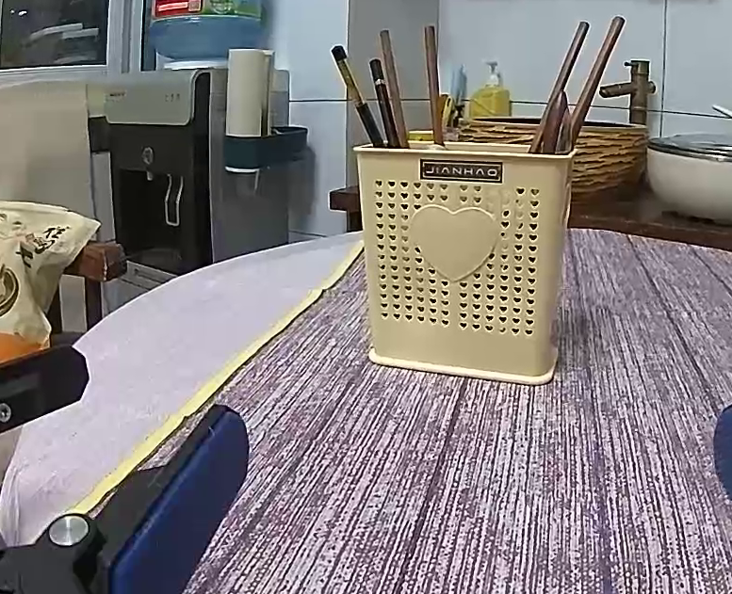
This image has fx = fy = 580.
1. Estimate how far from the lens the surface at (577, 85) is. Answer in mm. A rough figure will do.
It's about 1240 mm away.
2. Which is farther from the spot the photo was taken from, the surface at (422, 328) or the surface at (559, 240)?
The surface at (422, 328) is the farther one.
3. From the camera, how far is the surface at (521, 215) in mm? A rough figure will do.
Its depth is about 340 mm.
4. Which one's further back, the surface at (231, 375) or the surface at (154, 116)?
I think the surface at (154, 116).
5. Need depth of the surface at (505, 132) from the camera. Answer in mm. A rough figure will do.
It's about 954 mm away.
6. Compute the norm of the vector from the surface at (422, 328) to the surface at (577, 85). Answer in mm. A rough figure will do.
Straight line: 1090 mm.
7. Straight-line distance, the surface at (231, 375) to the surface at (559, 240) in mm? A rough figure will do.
About 242 mm, straight-line.
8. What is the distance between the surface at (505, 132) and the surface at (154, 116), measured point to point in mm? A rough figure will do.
Around 684 mm.
